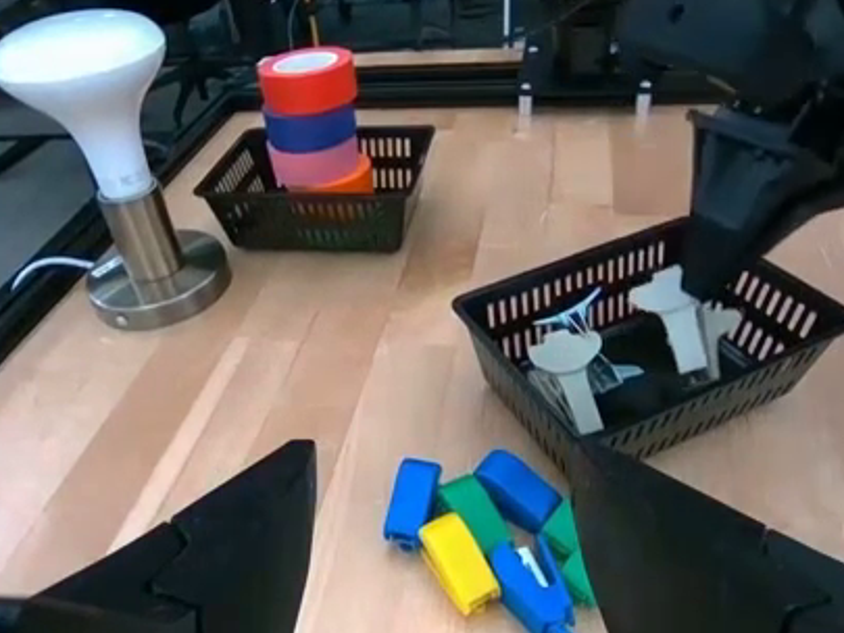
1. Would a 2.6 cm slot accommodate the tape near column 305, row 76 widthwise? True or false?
False
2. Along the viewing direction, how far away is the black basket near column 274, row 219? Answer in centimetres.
48.4 cm
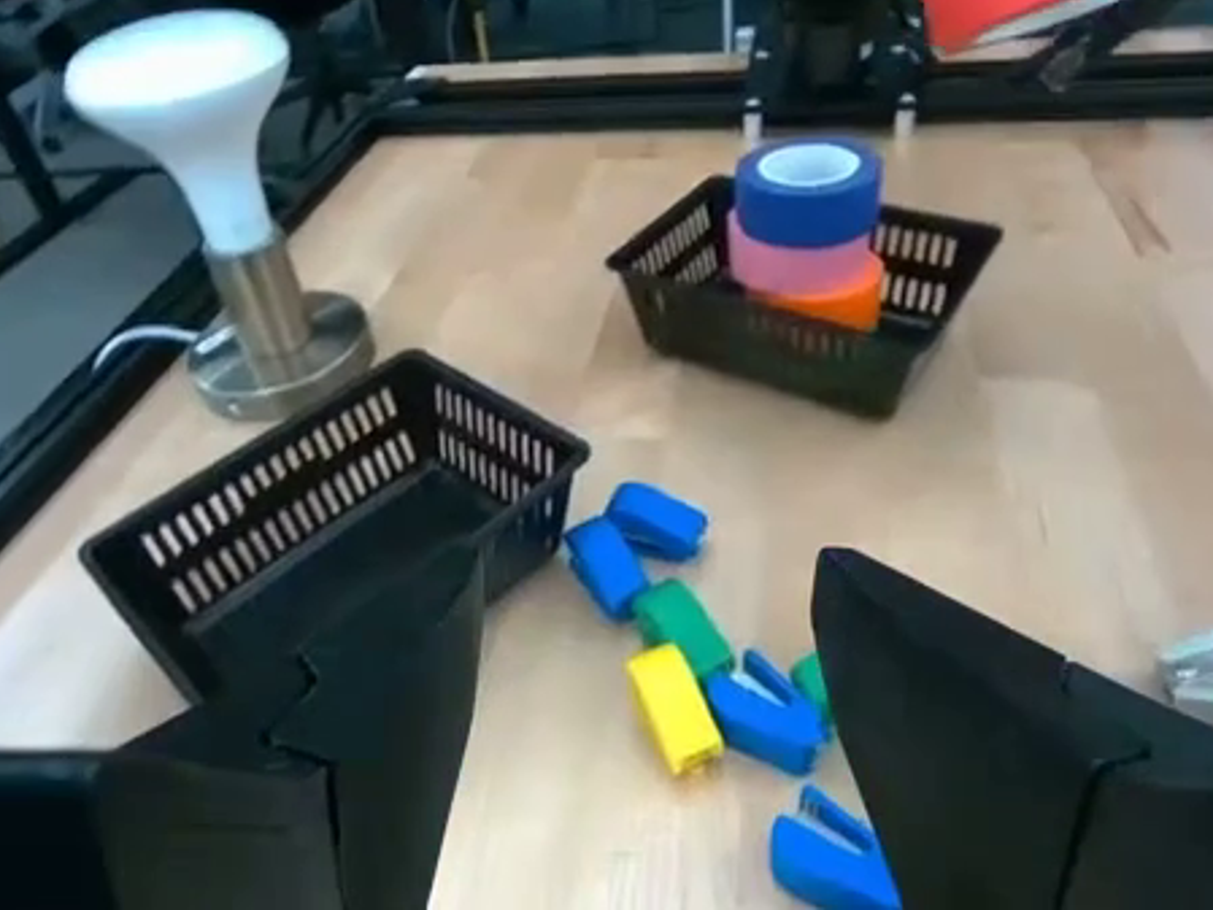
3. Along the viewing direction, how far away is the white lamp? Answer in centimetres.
36.3 cm
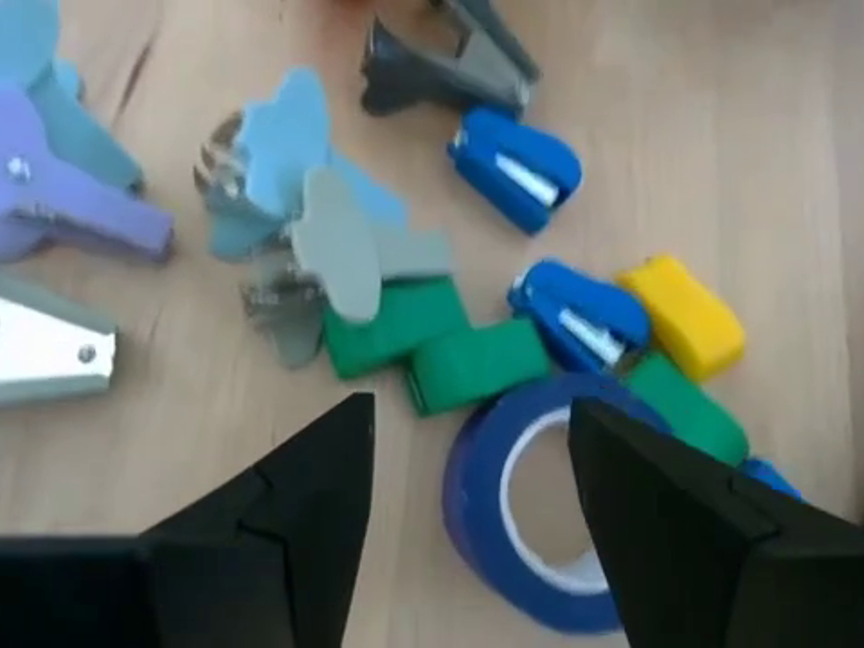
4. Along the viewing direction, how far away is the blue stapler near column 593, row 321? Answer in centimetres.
16.3 cm
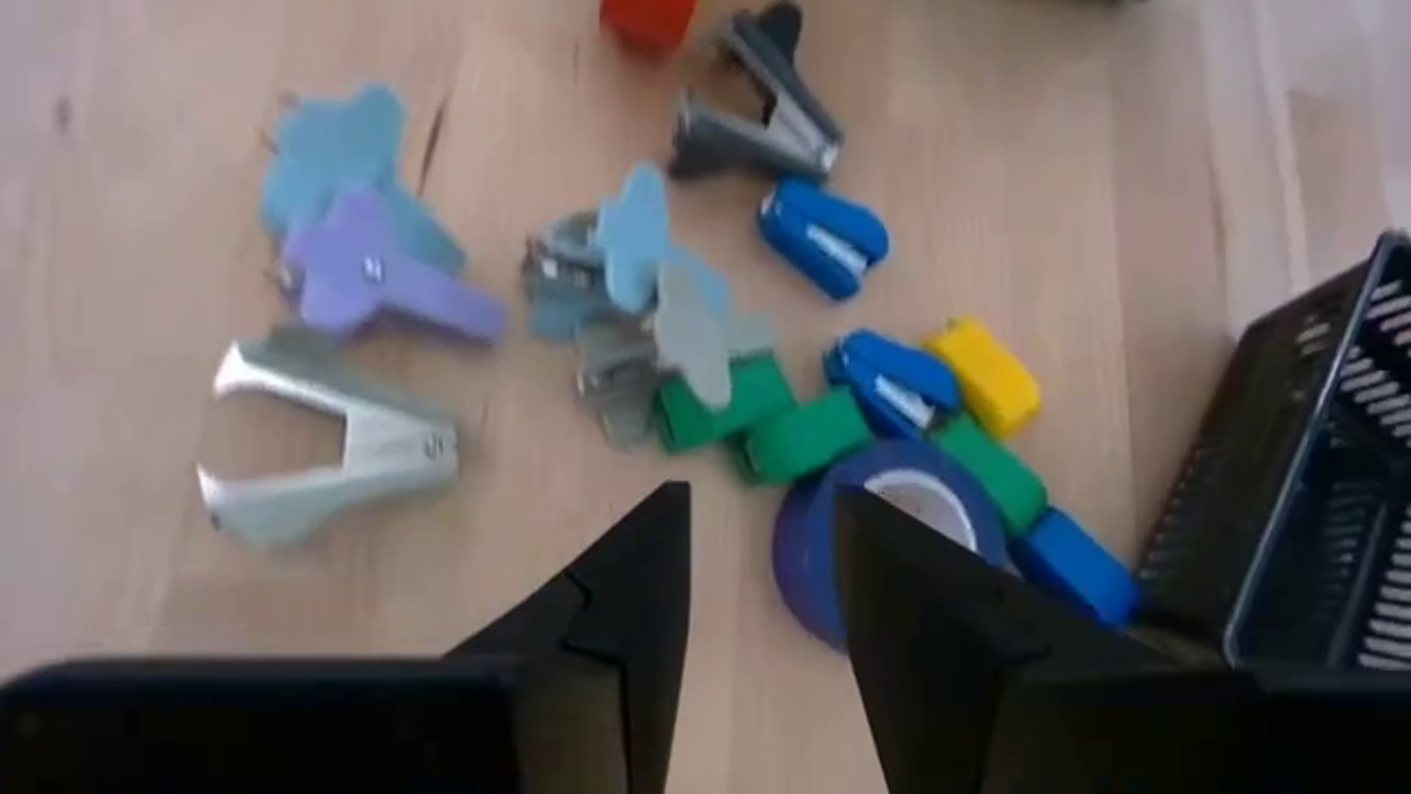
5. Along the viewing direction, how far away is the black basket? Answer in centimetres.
25.6 cm
